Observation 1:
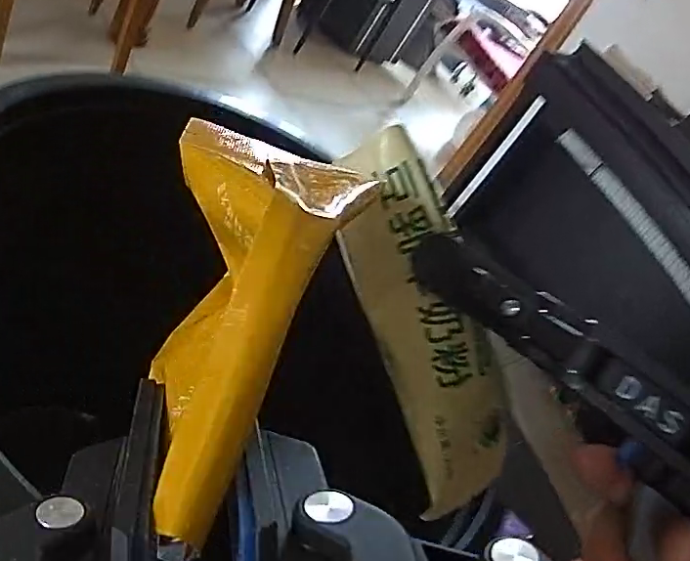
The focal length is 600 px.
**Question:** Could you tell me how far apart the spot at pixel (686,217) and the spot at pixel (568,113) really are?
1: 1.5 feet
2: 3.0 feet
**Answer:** 1

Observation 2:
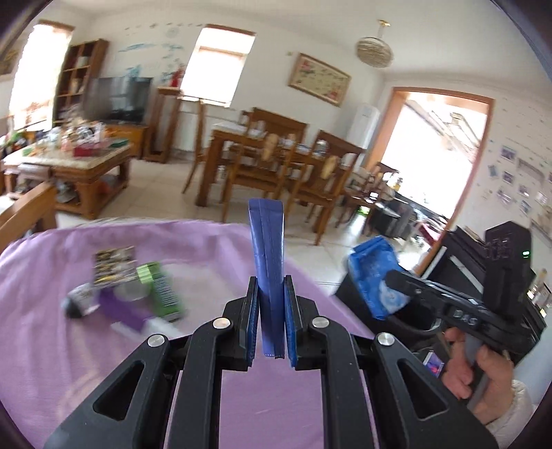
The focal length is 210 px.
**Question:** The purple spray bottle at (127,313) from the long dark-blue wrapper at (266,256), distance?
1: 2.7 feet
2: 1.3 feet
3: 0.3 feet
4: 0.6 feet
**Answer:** 4

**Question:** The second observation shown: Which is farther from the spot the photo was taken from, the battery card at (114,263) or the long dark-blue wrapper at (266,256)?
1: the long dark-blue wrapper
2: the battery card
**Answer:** 2

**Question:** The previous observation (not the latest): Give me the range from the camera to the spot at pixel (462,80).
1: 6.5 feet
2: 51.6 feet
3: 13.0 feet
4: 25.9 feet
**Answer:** 3

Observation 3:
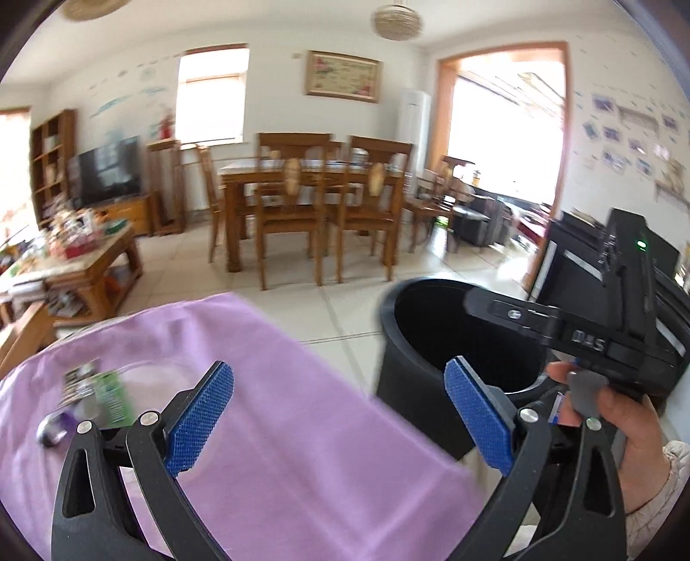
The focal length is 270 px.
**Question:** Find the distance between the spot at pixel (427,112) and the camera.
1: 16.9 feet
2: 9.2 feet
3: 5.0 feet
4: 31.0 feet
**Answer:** 2

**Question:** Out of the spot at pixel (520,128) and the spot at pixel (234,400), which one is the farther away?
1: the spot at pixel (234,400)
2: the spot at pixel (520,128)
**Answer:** 2

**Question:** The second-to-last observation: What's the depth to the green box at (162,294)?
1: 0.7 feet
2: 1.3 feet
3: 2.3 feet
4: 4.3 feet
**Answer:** 1

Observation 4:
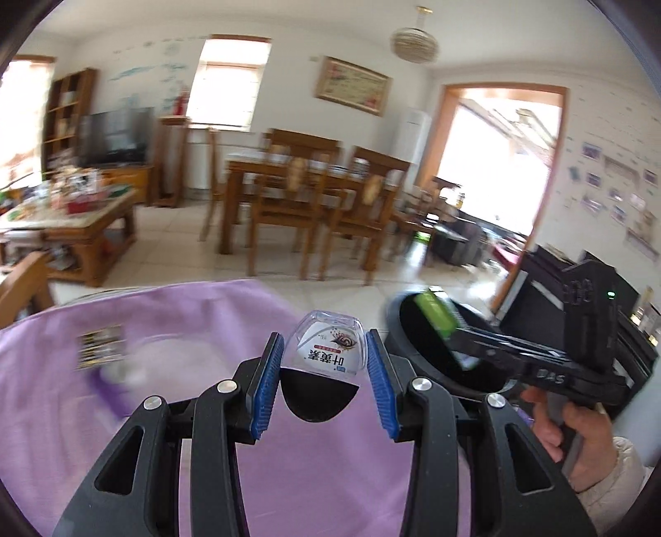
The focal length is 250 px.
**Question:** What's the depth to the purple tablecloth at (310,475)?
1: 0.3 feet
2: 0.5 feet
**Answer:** 2

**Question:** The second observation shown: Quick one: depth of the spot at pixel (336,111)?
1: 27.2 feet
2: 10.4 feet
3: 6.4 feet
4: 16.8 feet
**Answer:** 2

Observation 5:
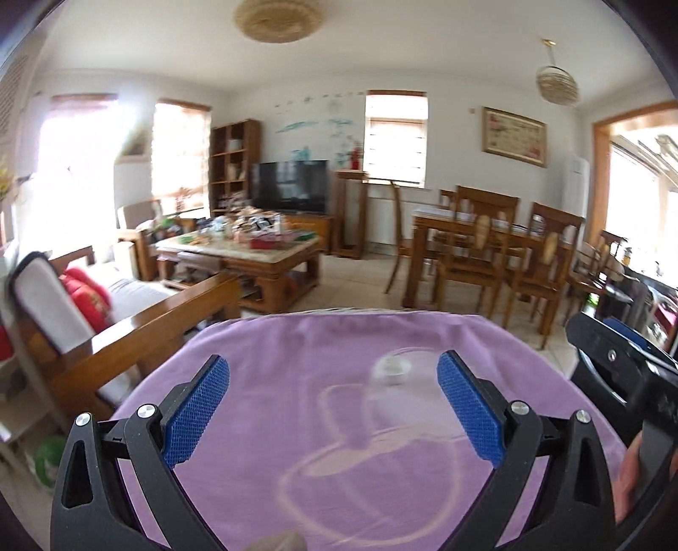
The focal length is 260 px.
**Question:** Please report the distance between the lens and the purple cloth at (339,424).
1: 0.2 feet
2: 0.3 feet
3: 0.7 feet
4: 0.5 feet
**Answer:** 3

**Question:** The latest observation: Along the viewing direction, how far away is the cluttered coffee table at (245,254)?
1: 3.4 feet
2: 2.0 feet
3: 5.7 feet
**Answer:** 3

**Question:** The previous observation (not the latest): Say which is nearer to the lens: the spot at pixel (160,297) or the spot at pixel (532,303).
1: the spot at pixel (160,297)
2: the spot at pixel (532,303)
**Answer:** 1

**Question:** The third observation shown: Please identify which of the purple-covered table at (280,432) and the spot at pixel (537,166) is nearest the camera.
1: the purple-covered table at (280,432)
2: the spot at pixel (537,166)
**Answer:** 1

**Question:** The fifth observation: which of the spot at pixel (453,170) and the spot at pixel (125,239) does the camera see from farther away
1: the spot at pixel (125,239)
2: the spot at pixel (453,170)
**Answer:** 2

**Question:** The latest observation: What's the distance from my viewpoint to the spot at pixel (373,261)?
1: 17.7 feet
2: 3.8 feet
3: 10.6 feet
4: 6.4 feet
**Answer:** 3

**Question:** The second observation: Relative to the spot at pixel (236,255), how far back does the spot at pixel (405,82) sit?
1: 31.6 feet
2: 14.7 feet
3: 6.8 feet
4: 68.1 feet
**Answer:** 3

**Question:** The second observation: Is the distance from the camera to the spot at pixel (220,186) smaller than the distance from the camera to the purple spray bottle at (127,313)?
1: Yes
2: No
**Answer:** 2

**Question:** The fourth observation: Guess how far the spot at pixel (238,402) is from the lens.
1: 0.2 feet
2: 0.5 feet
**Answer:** 1

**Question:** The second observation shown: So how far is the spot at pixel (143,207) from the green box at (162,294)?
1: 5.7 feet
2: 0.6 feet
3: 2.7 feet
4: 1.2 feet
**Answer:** 1

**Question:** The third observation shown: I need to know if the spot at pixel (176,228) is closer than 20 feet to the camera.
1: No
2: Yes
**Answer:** 2

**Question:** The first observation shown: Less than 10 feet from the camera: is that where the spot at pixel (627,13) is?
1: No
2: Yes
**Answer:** 2

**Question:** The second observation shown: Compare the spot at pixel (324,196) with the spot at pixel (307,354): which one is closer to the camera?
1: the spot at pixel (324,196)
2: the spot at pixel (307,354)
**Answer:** 2

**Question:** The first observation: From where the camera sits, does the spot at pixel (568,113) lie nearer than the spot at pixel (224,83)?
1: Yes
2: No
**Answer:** 1

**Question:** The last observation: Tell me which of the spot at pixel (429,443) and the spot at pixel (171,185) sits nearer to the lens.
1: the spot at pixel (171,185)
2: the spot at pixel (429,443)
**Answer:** 2

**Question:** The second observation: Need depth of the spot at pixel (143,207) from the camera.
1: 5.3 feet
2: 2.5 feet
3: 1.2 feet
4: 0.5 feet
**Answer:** 1

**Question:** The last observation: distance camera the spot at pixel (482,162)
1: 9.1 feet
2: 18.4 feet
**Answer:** 1

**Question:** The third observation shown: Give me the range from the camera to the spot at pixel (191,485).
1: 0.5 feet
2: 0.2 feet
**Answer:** 1

